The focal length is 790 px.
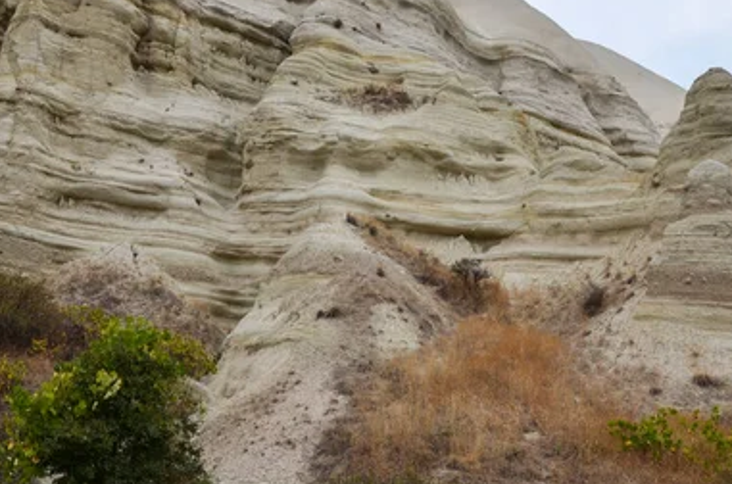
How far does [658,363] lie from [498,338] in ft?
8.68

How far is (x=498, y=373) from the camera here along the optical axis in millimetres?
12799

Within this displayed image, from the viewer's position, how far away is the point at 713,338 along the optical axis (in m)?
13.5

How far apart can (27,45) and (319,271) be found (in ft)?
33.7

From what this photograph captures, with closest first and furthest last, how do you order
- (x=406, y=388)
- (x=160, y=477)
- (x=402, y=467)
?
(x=160, y=477) < (x=402, y=467) < (x=406, y=388)

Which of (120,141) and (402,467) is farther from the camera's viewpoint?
(120,141)

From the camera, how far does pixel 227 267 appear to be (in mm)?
18904

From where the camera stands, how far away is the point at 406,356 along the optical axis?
529 inches

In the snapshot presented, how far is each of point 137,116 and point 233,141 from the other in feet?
9.04

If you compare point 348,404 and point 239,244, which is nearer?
point 348,404

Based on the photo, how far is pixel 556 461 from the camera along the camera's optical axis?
10517 mm

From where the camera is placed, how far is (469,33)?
29737 millimetres

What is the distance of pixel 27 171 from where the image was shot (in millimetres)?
17690

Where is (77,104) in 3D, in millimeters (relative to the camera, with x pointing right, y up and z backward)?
(-7211, 3430, -19286)

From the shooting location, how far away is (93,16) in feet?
67.6

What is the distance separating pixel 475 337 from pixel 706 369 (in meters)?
3.81

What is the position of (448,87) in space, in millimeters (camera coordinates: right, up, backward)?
(2380, 4475, -22800)

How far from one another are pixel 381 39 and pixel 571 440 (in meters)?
17.2

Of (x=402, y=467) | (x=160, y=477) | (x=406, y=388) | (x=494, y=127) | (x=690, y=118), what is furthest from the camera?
(x=494, y=127)

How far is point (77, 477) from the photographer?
7503mm

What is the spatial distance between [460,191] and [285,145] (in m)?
4.68

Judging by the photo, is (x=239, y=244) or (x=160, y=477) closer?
(x=160, y=477)

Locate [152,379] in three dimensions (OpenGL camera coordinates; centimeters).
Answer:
(-213, -136, -790)
